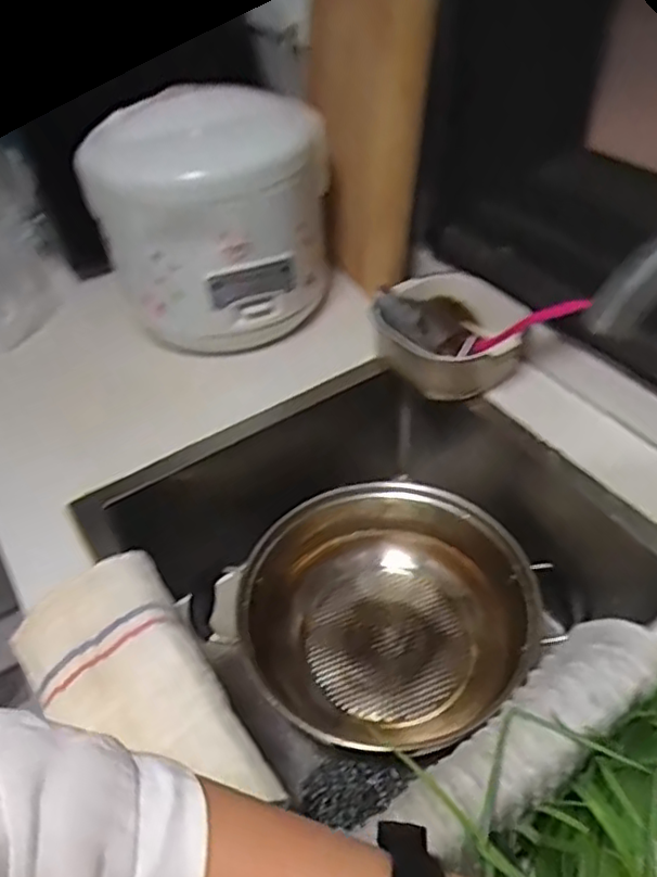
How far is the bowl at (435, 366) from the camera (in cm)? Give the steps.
Opposite edges: (376, 336), (524, 336)
Actual size: about 16.6 cm
Size in pixels = 524 - 376 = 148 px
Focal length: about 670 px
Distance = focal length * actual size / size in pixels = 670 * 16.6 / 148 = 75.1 cm
